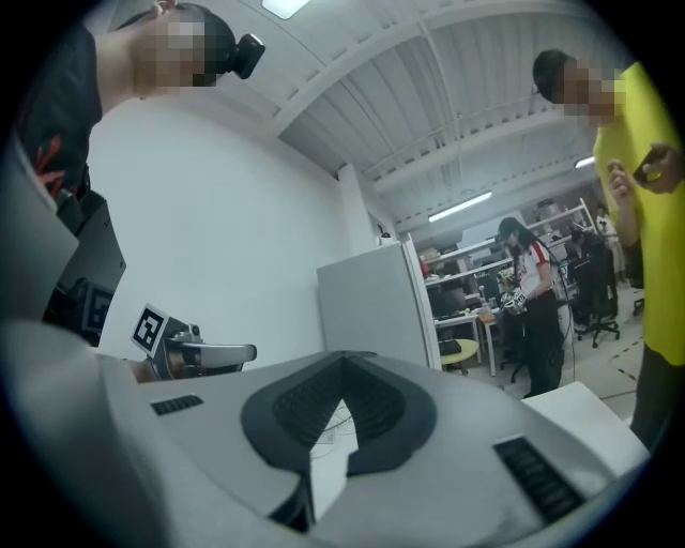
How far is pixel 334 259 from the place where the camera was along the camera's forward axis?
130.2 cm

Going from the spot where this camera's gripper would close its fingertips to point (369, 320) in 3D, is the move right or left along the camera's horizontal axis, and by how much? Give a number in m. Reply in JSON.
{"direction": "right", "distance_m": 0.127}

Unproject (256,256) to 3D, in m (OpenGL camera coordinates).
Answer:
(-0.454, 0.069, -0.776)

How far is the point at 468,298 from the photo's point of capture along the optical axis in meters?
2.549

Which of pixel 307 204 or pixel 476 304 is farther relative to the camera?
pixel 476 304

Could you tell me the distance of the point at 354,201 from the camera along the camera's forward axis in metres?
1.649

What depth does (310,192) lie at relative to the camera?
4.369 feet

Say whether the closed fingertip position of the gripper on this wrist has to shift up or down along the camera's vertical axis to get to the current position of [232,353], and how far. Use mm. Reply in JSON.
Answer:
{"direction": "down", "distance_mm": 63}

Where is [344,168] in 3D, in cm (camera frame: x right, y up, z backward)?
(-0.5, 125.4, -182.7)

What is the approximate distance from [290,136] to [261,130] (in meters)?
0.385

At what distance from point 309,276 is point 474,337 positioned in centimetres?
275.5

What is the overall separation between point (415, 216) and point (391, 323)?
10.834 feet

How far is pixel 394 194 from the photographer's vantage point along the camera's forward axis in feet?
8.331

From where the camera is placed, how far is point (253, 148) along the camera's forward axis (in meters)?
0.922

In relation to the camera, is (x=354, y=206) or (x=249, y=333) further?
(x=354, y=206)

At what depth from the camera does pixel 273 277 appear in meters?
0.824

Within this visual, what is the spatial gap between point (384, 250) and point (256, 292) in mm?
653

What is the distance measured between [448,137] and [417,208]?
5.250 ft

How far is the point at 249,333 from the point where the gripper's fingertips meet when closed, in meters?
0.708

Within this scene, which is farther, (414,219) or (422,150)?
(414,219)

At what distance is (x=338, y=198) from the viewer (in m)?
1.709

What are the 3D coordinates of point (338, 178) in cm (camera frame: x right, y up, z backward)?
(-7.0, 112.5, -184.4)

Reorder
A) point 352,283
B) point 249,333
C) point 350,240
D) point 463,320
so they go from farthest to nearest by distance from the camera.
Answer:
point 463,320, point 350,240, point 352,283, point 249,333

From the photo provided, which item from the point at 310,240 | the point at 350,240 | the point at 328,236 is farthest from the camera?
the point at 350,240

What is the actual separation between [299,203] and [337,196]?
674 mm

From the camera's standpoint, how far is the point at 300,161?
1.338 meters

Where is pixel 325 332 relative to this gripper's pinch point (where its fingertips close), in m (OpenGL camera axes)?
(-0.093, -0.286, -0.737)
